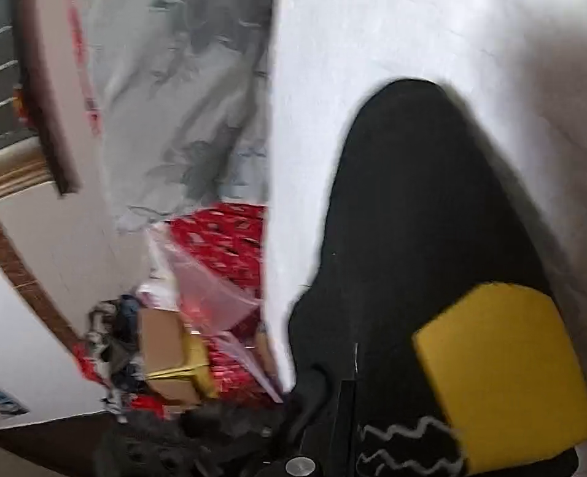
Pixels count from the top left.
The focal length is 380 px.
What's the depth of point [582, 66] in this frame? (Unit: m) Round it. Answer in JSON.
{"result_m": 0.07}

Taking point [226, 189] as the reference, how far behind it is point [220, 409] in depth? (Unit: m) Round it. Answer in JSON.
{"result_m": 0.38}

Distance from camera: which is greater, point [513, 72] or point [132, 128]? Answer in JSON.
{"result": "point [132, 128]"}

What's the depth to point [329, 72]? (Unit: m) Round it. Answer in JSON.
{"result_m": 0.23}

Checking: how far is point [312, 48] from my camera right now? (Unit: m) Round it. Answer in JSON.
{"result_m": 0.26}

